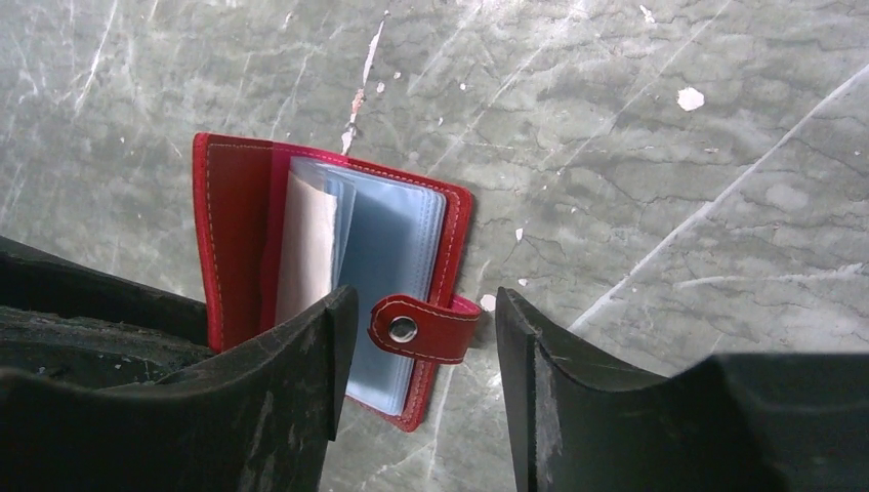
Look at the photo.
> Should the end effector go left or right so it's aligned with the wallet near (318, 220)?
left
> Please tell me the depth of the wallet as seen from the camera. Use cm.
14.3
